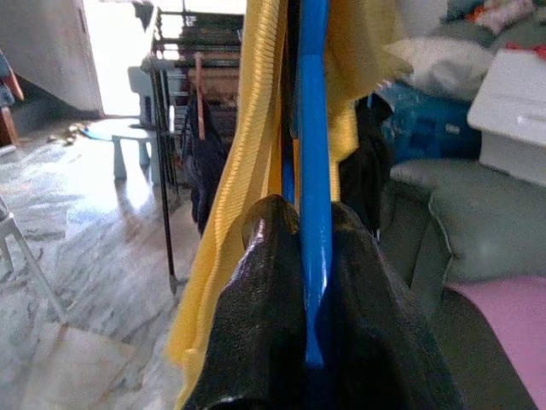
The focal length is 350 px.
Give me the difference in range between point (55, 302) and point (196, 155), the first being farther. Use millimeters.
About 411 mm.

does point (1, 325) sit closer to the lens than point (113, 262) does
Yes.

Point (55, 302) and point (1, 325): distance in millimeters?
About 158 mm.

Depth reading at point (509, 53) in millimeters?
About 851 mm.

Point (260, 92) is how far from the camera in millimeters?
About 105 mm.

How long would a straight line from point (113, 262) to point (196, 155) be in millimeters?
About 862 mm.

